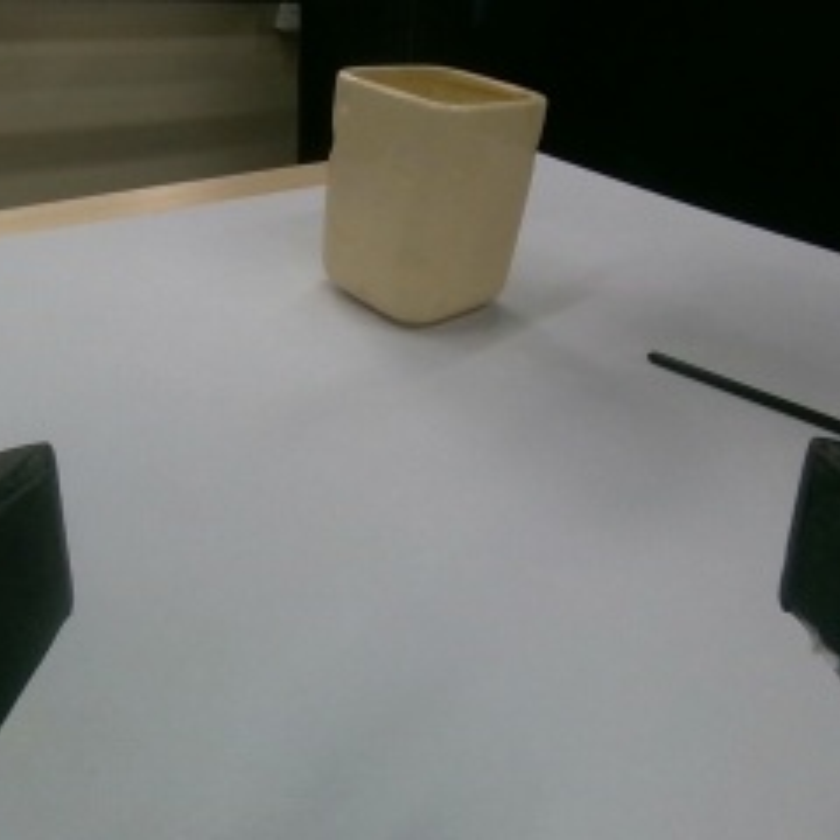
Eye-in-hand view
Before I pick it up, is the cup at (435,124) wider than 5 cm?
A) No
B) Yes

B

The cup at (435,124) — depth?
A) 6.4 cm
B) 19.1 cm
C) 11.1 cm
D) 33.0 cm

D

